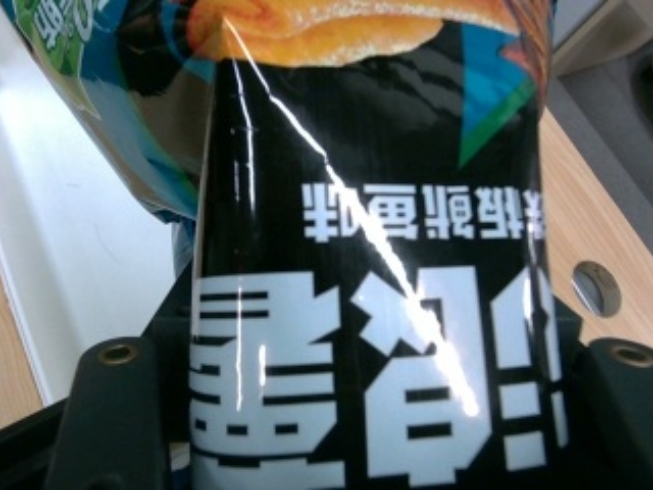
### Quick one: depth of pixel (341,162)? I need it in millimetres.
63mm

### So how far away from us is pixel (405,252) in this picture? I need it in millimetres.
64mm

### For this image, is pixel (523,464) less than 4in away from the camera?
yes

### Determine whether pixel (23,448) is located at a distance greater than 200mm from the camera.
no

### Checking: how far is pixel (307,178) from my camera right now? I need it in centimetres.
6.2cm

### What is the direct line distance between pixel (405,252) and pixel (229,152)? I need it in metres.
0.029m

